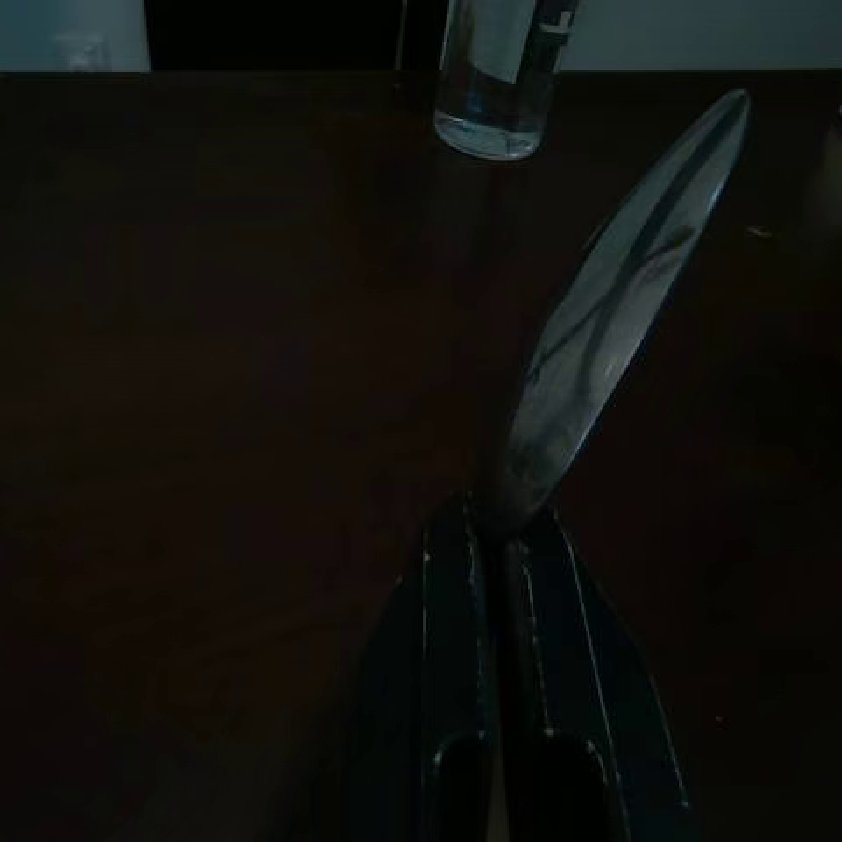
the blade at (x=614, y=299) physical width: 1.0 centimetres
